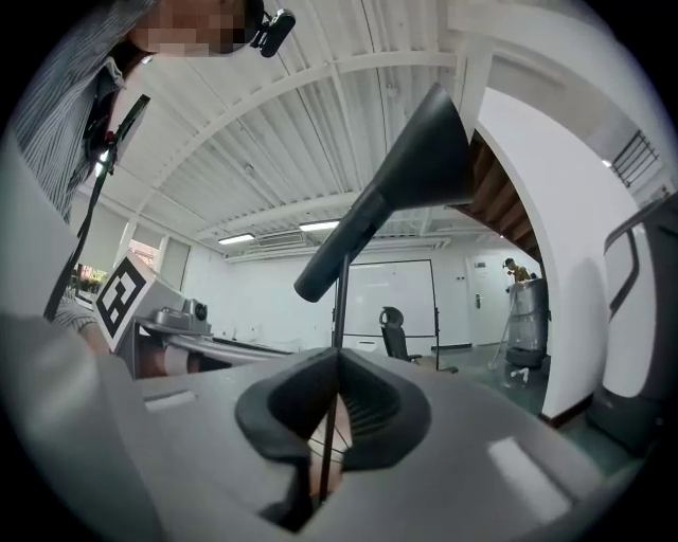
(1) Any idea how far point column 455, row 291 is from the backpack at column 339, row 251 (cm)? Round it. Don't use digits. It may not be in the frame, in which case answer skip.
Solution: skip
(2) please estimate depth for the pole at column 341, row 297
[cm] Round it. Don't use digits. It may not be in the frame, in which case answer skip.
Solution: Eighteen centimetres.
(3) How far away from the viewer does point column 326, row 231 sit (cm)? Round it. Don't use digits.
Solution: Three hundred sixty-nine centimetres.
